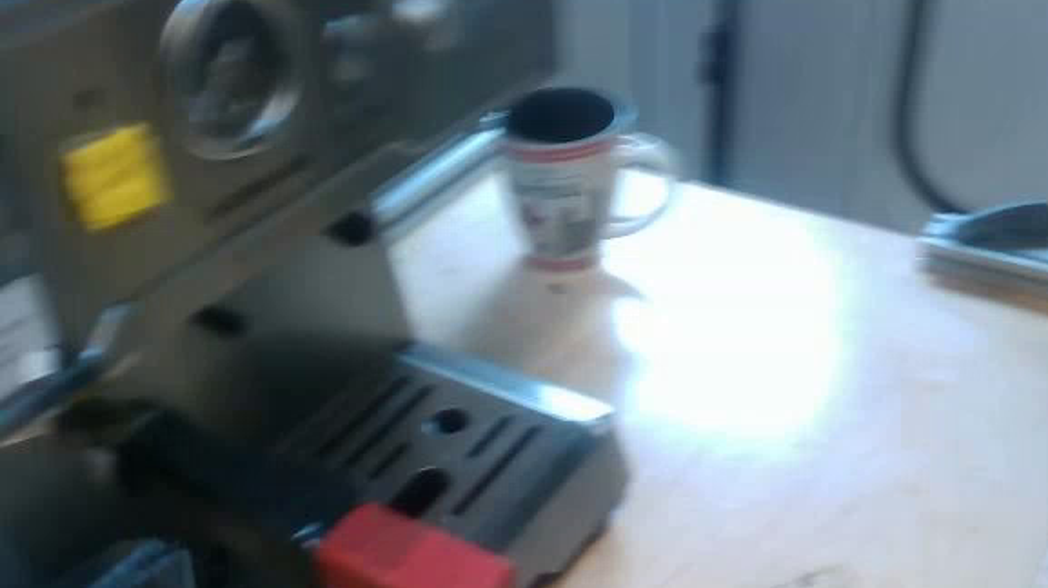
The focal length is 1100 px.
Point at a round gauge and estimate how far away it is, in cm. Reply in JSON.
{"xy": [235, 66], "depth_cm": 28.1}
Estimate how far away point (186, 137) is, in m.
0.274
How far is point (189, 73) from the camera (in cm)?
26.9
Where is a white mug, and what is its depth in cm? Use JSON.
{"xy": [567, 178], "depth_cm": 66.4}
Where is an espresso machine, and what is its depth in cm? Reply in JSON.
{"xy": [273, 51], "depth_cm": 29.0}
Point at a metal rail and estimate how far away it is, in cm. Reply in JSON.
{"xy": [1045, 260], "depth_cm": 67.0}
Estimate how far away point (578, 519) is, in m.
0.503
